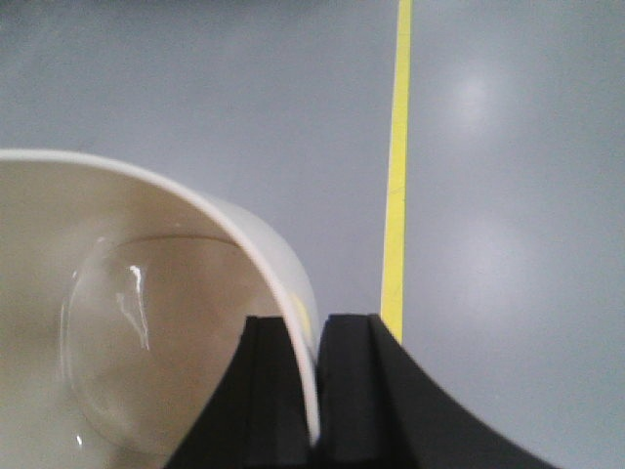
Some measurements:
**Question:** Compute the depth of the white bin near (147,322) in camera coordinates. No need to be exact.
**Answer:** 0.2 m

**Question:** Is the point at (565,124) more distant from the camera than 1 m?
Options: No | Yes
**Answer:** Yes

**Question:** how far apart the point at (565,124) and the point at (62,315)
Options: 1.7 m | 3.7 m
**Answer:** 1.7 m

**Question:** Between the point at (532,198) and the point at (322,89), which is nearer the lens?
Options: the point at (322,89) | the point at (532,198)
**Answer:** the point at (532,198)

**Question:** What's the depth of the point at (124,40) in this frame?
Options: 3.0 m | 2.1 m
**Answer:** 2.1 m

